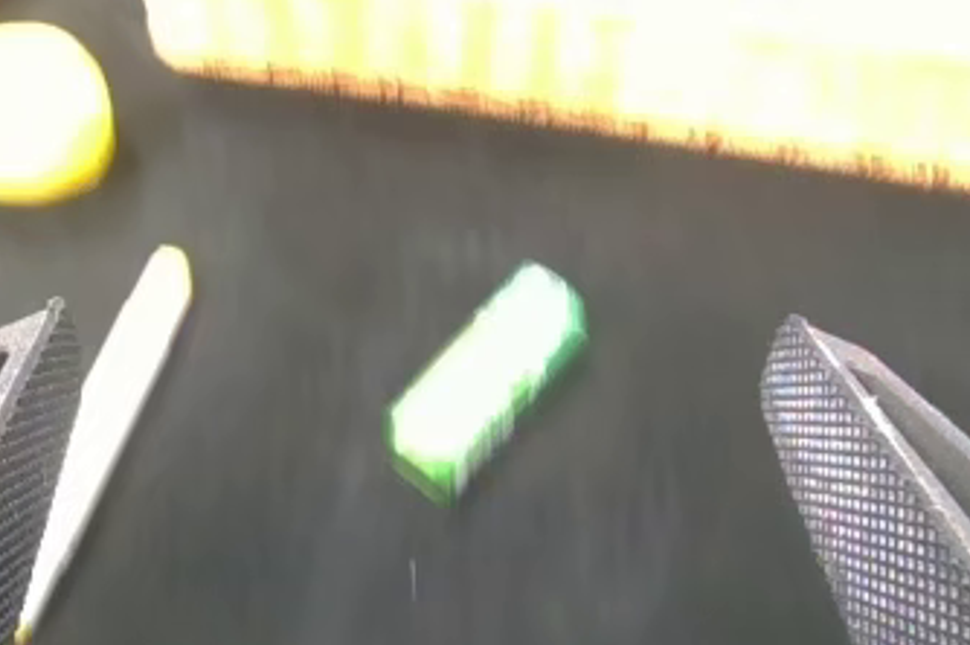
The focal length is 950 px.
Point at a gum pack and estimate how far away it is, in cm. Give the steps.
Location: (489, 379)
Edge pixels: (404, 474), (568, 282)
Span in the image = √((568 − 404)² + (474 − 282)²) = 253 px
True span ≈ 9.2 cm
Distance = focal length × true span ÷ span in the image = 950 × 9.2 ÷ 253 = 34.5 cm
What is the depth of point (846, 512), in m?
0.108
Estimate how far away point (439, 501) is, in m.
0.328
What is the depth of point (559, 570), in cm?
31.1
